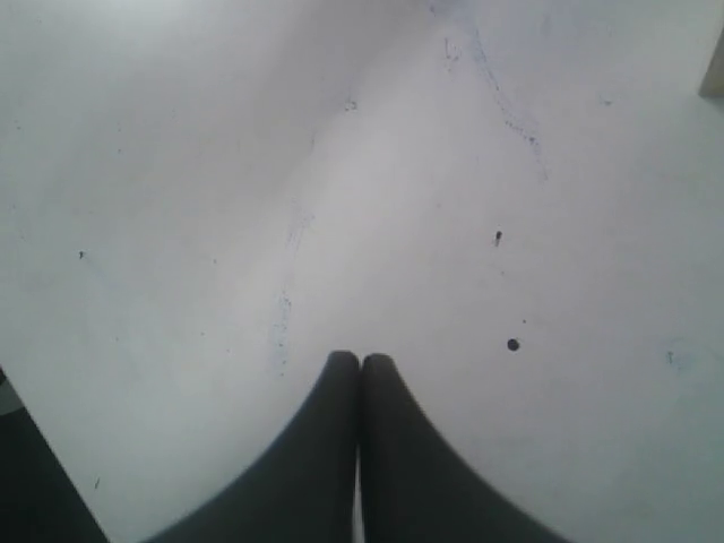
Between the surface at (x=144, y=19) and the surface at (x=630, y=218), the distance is 29.1 centimetres.
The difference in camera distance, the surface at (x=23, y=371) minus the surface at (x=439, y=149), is 6.4 centimetres.
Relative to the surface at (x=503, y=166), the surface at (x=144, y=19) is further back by 10.4 centimetres.
